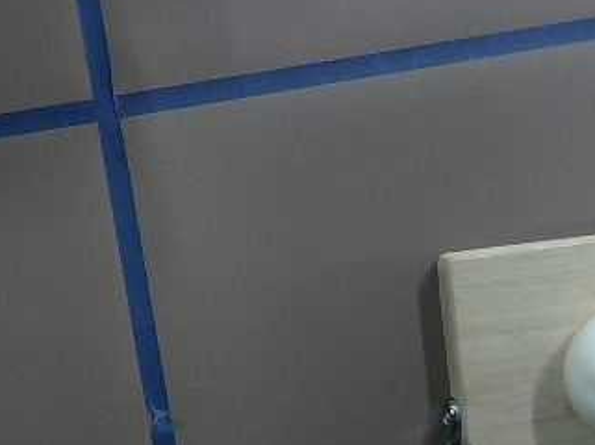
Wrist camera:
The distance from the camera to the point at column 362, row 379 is 38 cm.
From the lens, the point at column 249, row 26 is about 37 cm away.
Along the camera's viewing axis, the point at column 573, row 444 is 37 cm out.
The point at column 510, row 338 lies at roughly 37 cm from the camera.
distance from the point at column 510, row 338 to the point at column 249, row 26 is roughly 17 cm
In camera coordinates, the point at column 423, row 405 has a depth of 38 cm.
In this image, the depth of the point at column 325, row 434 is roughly 38 cm.
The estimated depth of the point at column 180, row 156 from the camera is 37 cm.
